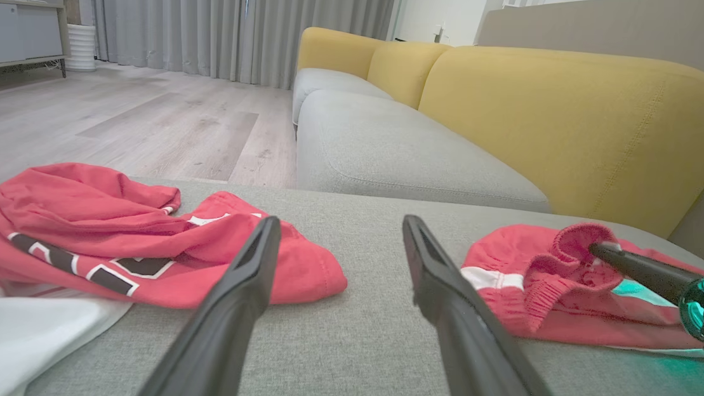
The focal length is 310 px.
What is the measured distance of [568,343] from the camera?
238 mm

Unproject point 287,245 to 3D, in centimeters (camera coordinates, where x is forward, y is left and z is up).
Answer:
(23.7, 5.0, -3.7)

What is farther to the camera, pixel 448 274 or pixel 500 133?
pixel 500 133

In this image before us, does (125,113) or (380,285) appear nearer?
(380,285)

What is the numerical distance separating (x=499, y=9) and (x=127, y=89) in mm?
2481

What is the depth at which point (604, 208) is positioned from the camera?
0.708 metres

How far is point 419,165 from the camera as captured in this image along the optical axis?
26.90 inches

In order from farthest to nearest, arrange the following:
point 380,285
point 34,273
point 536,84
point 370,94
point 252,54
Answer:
point 252,54
point 370,94
point 536,84
point 380,285
point 34,273

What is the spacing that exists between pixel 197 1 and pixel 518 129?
3333mm

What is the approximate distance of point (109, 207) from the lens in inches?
8.22

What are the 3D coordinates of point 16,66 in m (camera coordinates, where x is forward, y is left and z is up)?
(2.039, 2.435, 0.962)

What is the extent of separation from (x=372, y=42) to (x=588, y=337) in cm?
277.8

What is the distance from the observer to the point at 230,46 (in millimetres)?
3182

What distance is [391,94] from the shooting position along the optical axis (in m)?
2.025

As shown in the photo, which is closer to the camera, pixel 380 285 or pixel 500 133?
pixel 380 285

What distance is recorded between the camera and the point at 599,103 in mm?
716

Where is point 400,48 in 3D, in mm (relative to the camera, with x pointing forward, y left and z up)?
(2038, -314, 975)

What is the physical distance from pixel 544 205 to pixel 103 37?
3975mm

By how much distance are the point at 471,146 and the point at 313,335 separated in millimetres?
870

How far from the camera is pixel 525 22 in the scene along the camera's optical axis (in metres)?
1.418

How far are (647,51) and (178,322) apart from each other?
132.7cm

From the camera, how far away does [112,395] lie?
14.5 centimetres

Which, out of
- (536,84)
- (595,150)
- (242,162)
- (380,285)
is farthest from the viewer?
(242,162)
